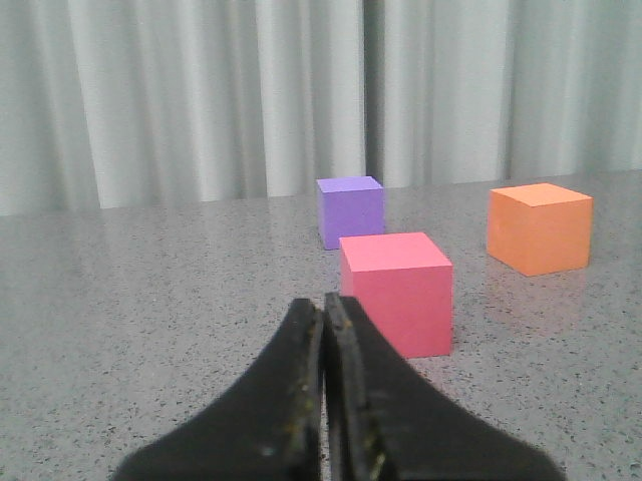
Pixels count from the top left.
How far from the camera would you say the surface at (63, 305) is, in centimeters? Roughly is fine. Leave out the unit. 40
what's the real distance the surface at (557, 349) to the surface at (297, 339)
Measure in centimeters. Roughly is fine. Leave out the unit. 27
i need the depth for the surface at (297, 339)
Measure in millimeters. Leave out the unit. 98
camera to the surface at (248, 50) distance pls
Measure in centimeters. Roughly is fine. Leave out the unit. 68
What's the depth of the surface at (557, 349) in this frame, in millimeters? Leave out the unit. 308
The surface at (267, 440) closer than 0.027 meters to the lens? No.
